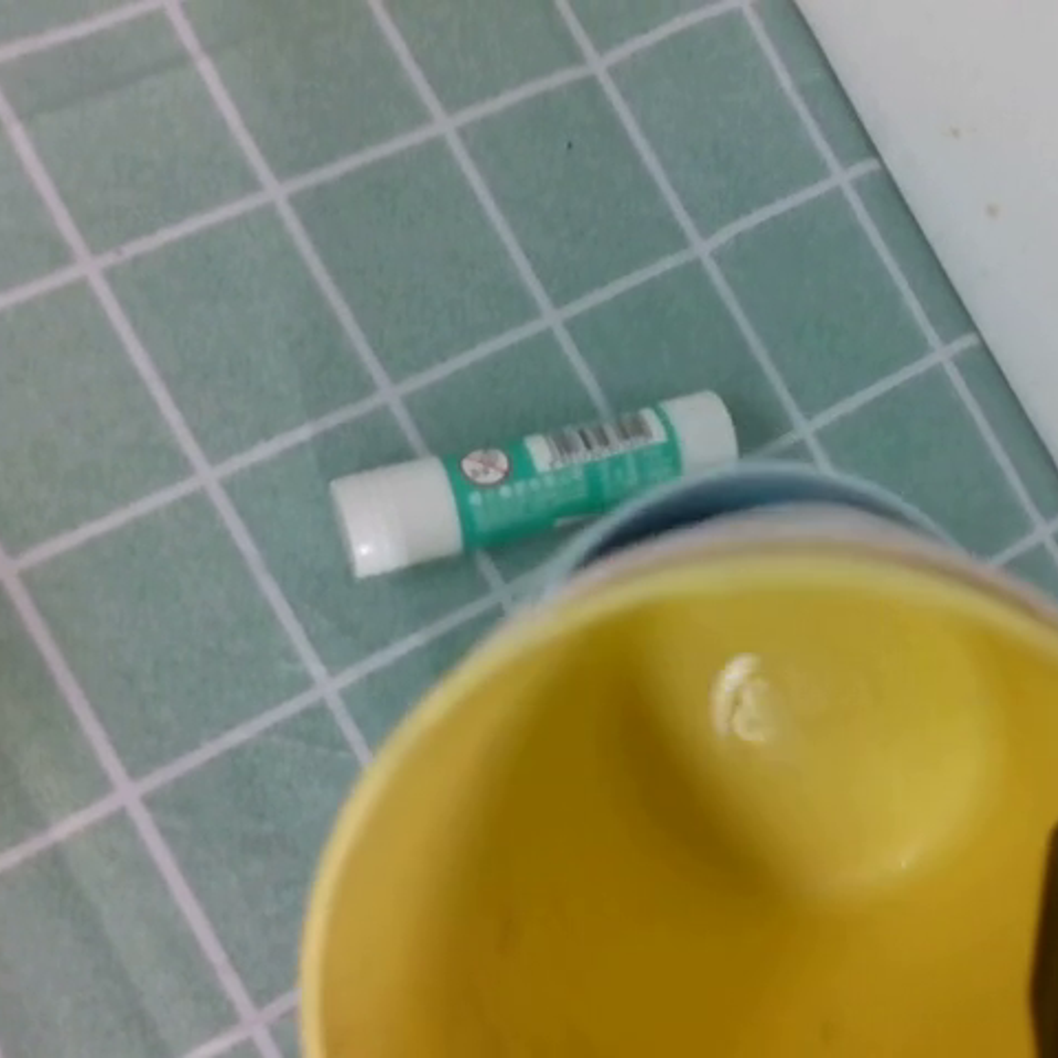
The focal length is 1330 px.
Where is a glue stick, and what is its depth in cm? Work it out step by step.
Position in the image: (486, 497)
Edges: (342, 530), (734, 434)
Size in pixels = √((734 − 342)² + (530 − 434)²) = 404 px
Physical size ≈ 8.7 cm
Depth = focal length × physical size / size in pixels = 1330 × 8.7 / 404 = 28.6 cm
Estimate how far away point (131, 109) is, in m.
0.28
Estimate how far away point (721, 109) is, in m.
0.32
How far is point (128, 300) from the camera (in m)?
0.28
